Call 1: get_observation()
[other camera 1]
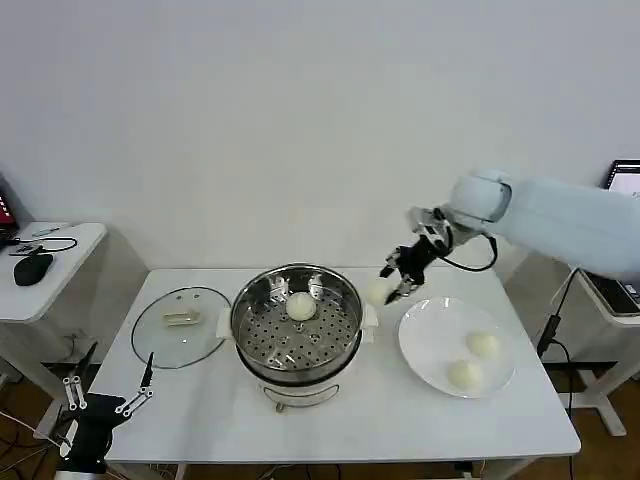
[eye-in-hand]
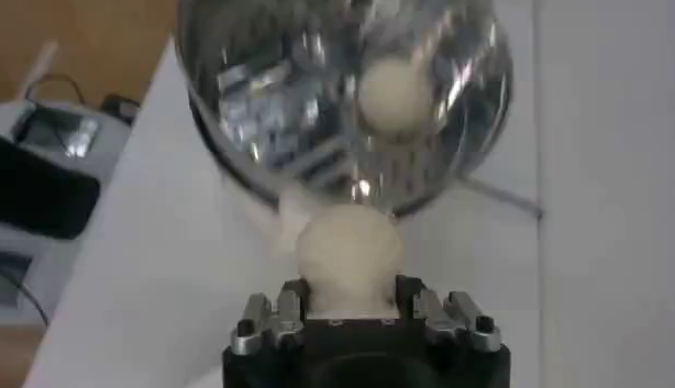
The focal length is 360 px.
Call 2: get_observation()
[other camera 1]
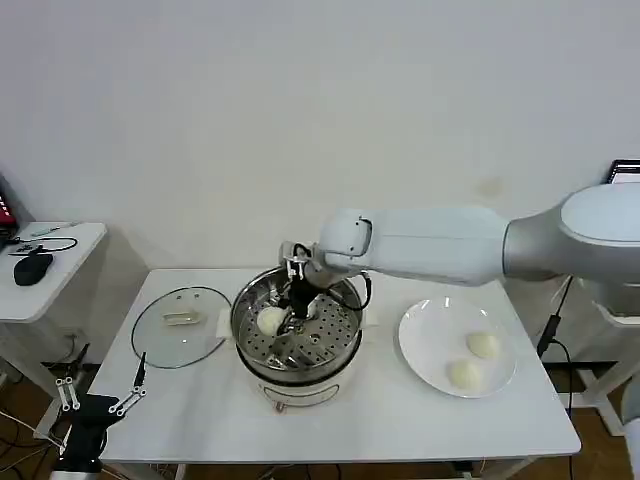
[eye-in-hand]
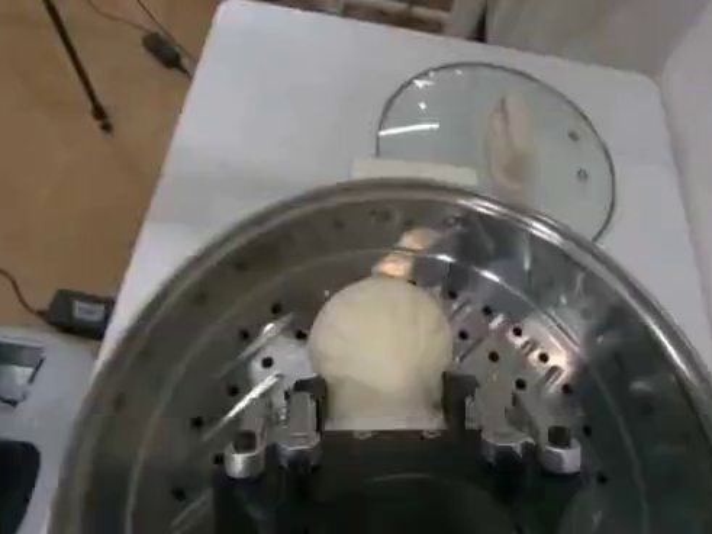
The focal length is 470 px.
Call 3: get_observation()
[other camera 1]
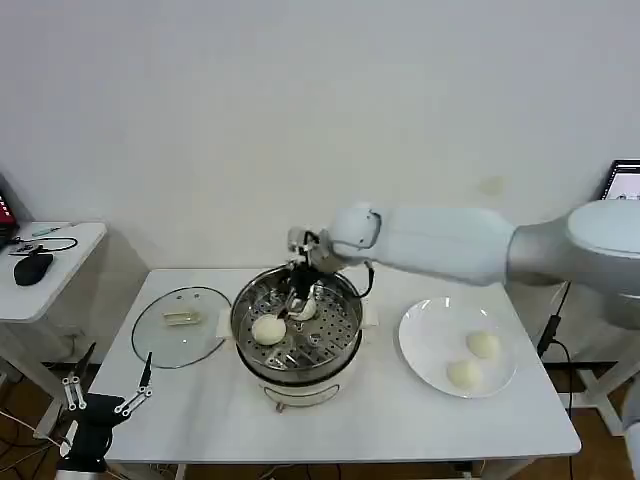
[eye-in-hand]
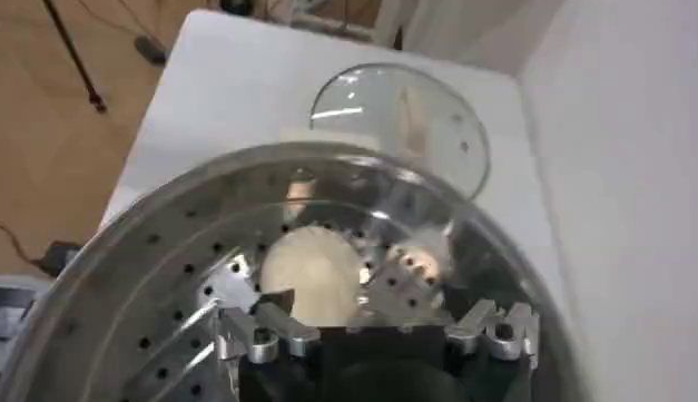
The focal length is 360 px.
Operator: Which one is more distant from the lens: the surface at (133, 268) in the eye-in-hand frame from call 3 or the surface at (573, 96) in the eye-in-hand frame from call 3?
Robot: the surface at (573, 96) in the eye-in-hand frame from call 3
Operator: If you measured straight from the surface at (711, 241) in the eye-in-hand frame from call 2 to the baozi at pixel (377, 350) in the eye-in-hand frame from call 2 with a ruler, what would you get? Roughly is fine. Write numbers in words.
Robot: twenty inches
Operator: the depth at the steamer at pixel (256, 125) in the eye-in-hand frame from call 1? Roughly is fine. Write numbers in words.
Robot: thirteen inches
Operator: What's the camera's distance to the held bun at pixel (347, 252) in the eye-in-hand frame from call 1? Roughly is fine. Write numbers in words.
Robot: seven inches
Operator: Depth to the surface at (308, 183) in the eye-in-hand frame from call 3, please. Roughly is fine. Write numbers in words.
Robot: eleven inches
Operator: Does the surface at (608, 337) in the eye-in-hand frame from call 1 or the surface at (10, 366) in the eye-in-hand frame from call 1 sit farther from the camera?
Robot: the surface at (10, 366) in the eye-in-hand frame from call 1
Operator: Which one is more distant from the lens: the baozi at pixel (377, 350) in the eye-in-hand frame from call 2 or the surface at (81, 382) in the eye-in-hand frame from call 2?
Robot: the surface at (81, 382) in the eye-in-hand frame from call 2
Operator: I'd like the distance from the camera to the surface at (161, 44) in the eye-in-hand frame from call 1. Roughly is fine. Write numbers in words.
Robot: fifty-two inches
